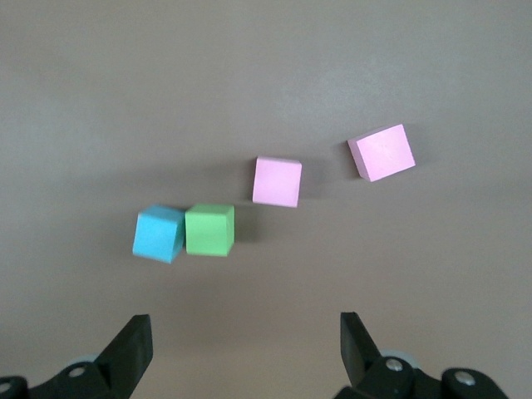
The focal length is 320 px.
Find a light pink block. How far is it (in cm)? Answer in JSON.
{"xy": [381, 153], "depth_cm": 42.5}
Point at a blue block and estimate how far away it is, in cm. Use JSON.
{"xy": [160, 234], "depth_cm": 46.1}
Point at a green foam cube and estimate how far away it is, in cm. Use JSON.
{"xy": [209, 222], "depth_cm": 45.0}
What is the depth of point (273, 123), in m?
0.480
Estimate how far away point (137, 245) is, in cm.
46.6
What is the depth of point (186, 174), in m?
0.502
